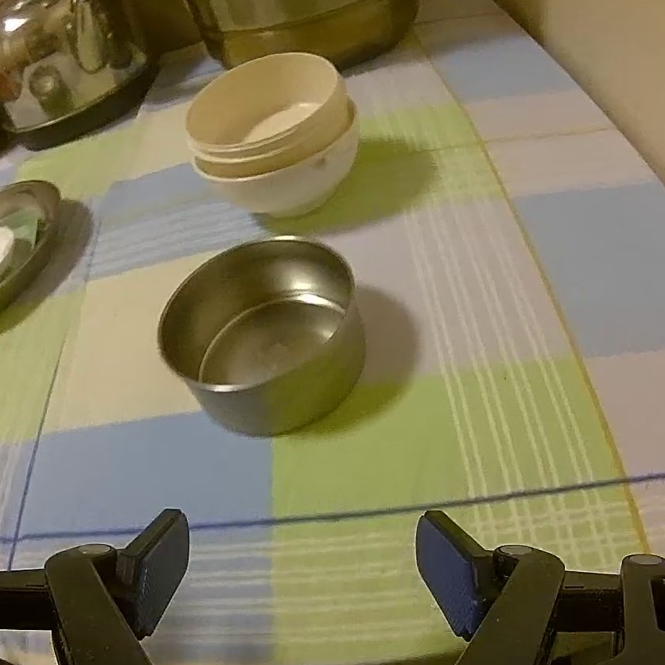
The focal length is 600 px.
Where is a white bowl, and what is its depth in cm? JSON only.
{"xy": [293, 190], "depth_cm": 39.1}
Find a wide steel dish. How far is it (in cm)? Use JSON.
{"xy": [262, 330], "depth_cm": 37.7}
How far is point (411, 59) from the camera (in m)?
0.56
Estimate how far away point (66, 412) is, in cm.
39.1
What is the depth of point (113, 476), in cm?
34.5
